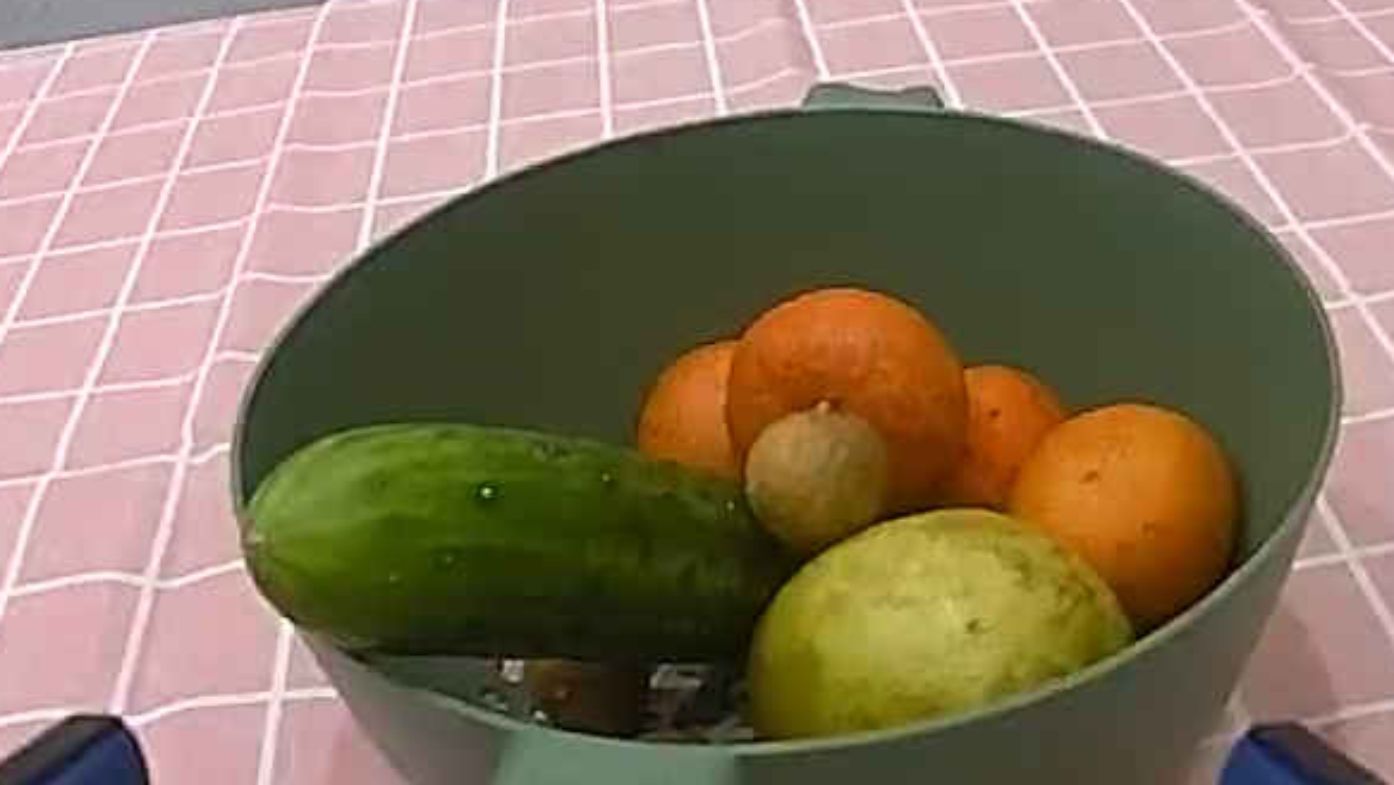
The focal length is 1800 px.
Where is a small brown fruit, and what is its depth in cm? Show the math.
Pixel: (814, 467)
Edge pixels: (755, 511), (884, 439)
Apparent size = √((884 − 755)² + (511 − 439)²) = 148 px
True size ≈ 2.6 cm
Depth = focal length × true size / apparent size = 1800 × 2.6 / 148 = 31.6 cm
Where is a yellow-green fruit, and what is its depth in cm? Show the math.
Pixel: (933, 623)
Edge pixels: (748, 669), (1096, 572)
Apparent size = √((1096 − 748)² + (669 − 572)²) = 361 px
True size ≈ 6.0 cm
Depth = focal length × true size / apparent size = 1800 × 6.0 / 361 = 29.9 cm
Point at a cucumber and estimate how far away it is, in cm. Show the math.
Pixel: (515, 539)
Edge pixels: (509, 659), (522, 430)
Apparent size = √((522 − 509)² + (659 − 430)²) = 229 px
True size ≈ 3.5 cm
Depth = focal length × true size / apparent size = 1800 × 3.5 / 229 = 27.5 cm
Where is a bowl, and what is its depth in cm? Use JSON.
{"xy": [1053, 235], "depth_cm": 37.1}
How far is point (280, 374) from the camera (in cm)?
33.0
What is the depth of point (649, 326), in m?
0.398
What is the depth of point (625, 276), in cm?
39.4
